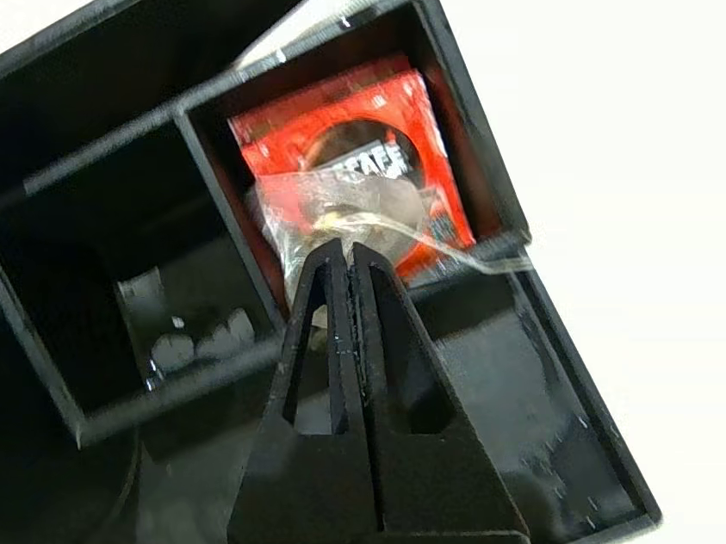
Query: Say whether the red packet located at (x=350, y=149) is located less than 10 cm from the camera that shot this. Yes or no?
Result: No.
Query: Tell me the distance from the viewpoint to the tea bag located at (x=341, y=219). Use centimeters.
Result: 14.0 cm.
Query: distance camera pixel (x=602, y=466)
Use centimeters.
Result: 22.7 cm.
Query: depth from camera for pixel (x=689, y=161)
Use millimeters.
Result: 241 mm.
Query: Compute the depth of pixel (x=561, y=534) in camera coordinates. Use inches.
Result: 8.9 in.
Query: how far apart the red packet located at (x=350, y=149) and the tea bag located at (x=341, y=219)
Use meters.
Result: 0.059 m.
